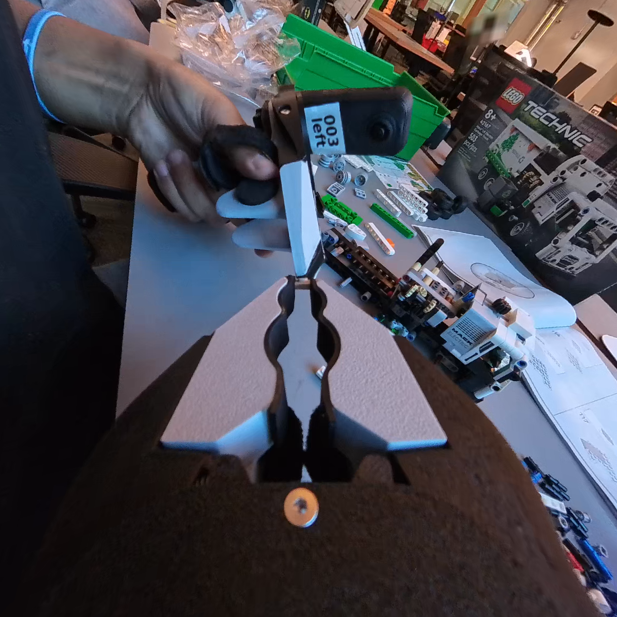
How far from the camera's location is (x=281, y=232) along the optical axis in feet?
0.626

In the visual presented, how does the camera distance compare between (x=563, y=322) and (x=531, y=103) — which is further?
(x=531, y=103)

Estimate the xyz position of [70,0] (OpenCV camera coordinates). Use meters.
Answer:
(-0.580, -0.750, 0.694)

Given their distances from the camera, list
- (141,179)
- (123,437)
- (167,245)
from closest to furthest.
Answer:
(123,437) → (167,245) → (141,179)

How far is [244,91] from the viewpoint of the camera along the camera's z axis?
0.458m

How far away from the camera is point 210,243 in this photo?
252mm

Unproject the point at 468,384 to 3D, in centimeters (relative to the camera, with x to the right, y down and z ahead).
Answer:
(13.7, 6.5, 24.5)

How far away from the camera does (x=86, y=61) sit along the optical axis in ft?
0.653

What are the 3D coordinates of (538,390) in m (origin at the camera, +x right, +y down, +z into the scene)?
(0.236, 0.085, 0.295)

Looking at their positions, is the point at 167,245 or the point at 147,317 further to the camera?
the point at 167,245

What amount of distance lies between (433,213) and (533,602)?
0.487 metres

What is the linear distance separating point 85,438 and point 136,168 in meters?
0.322

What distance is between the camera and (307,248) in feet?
0.493

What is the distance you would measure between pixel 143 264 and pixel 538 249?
1.909 feet

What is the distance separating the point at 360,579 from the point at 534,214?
60.8 centimetres

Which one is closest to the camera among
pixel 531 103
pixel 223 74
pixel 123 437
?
pixel 123 437

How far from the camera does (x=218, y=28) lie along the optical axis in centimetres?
43.4

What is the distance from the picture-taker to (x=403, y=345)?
0.091m

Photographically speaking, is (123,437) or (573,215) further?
(573,215)

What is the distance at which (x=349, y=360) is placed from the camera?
8.6 cm

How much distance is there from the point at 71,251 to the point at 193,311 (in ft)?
0.265

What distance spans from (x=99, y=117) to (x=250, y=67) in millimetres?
316

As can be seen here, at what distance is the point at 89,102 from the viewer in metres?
0.209
